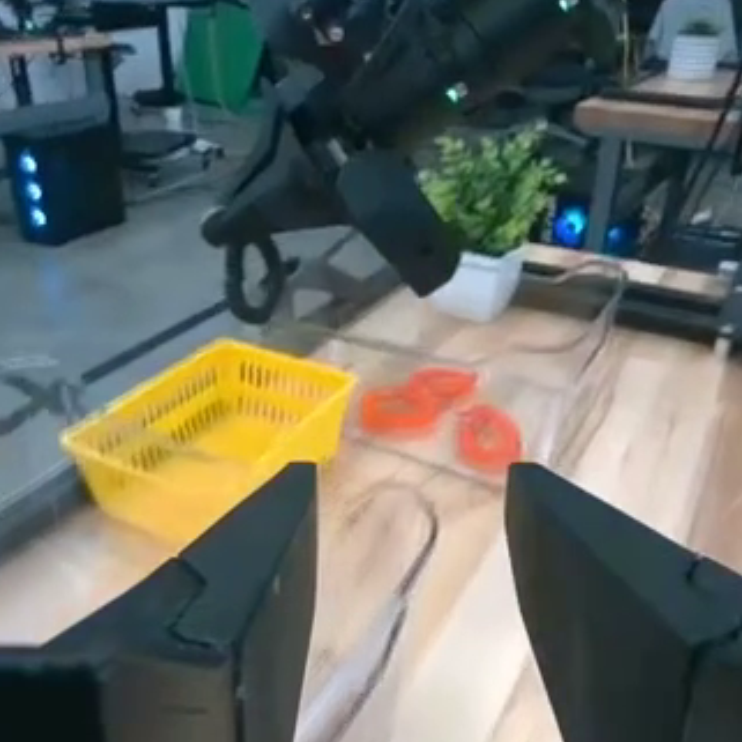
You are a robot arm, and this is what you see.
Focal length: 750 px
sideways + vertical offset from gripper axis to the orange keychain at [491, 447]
Right by 3.4 inches / down by 6.8 inches.
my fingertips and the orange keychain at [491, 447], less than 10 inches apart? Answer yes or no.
No.
